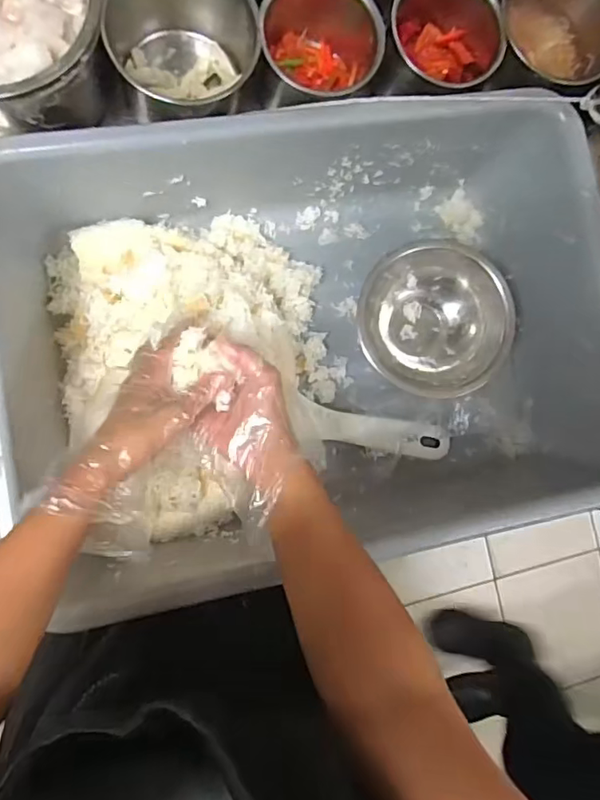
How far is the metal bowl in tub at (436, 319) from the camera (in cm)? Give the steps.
Endpoints: (357, 319), (516, 319)
True span: about 18.6 cm
Span in pixels = 516 - 357 = 159 px
Focal length: about 530 px
Depth = focal length * true span / span in pixels = 530 * 18.6 / 159 = 62.0 cm
